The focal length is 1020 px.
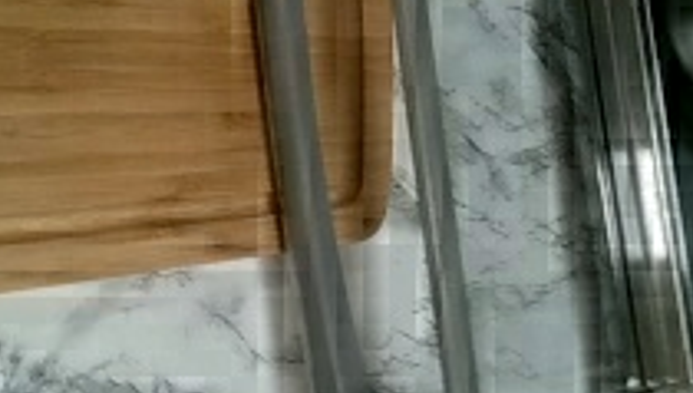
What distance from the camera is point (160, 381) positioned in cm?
37.1

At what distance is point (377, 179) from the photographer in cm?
41.2

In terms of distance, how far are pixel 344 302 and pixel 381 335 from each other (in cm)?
5.9

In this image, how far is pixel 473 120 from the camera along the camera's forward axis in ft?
1.558

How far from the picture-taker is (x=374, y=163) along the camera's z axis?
41.1 centimetres

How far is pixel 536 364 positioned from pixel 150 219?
0.716 ft

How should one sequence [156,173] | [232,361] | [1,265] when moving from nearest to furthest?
[1,265], [156,173], [232,361]

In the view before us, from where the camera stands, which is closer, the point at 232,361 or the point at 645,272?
the point at 232,361

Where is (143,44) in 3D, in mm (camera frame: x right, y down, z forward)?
(-71, -53, 355)

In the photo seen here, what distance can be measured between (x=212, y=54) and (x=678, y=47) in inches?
8.99

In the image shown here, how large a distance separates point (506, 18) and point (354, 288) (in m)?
0.160

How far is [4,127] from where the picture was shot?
1.067 feet

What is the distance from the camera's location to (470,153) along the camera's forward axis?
472 millimetres

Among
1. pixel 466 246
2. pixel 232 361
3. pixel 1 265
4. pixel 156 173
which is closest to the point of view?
pixel 1 265

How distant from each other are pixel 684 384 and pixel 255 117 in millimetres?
239

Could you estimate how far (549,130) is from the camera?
504 millimetres

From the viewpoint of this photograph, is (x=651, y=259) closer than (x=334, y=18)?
No

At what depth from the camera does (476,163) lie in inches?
18.68

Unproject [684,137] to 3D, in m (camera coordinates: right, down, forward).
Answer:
(0.163, -0.029, 0.492)

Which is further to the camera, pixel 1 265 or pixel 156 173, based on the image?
pixel 156 173

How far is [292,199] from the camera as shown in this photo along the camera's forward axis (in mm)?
372

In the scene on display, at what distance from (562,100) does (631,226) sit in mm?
72

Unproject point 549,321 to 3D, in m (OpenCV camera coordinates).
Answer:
(0.097, 0.060, 0.494)
